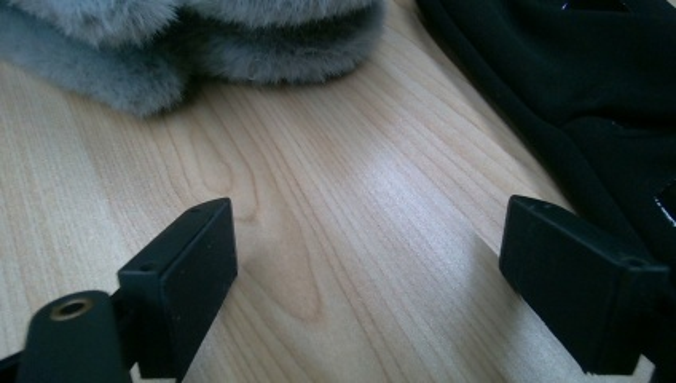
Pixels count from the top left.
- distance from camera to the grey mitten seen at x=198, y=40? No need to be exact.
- 12 cm
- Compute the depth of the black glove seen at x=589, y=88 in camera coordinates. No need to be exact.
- 12 cm
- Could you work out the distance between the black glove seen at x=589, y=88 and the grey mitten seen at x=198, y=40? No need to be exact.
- 14 cm
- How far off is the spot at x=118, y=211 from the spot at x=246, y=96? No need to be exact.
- 6 cm
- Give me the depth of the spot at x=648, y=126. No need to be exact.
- 11 cm
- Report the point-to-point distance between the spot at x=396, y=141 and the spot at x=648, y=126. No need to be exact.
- 8 cm
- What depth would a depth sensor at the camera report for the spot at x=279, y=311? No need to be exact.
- 10 cm
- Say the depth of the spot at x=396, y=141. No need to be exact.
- 12 cm
